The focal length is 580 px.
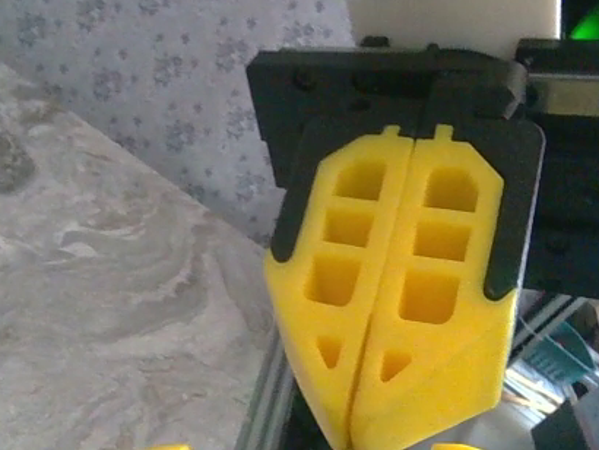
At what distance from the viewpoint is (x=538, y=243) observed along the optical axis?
15.4 cm

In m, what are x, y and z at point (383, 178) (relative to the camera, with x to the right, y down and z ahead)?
(0.018, -0.010, 0.122)

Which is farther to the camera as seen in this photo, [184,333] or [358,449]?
[184,333]

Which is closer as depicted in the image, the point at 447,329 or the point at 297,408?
the point at 447,329

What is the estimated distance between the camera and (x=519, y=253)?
105 millimetres

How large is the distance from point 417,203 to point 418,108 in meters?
0.03

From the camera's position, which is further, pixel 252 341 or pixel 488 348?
pixel 252 341

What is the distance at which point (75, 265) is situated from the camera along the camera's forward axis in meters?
0.51

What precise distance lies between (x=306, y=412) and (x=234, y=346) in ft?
0.31

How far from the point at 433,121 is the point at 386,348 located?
0.168ft

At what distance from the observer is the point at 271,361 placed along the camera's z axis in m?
0.57

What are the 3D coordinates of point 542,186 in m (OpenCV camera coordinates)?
(0.063, -0.010, 0.147)

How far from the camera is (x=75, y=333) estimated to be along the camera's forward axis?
1.454 ft

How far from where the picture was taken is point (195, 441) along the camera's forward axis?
1.413ft

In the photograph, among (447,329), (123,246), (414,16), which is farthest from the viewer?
(123,246)

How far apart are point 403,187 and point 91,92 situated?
744 mm

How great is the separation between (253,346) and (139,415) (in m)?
0.17

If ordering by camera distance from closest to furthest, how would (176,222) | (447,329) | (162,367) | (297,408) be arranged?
(447,329) < (162,367) < (297,408) < (176,222)

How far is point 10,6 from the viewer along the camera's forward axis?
751 mm

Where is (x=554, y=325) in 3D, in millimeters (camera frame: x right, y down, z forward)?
(341, 134, 753)

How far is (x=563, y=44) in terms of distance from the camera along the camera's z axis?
13.6cm

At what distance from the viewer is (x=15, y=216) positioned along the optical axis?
1.657 feet

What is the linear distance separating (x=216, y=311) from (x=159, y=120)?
1.047 feet
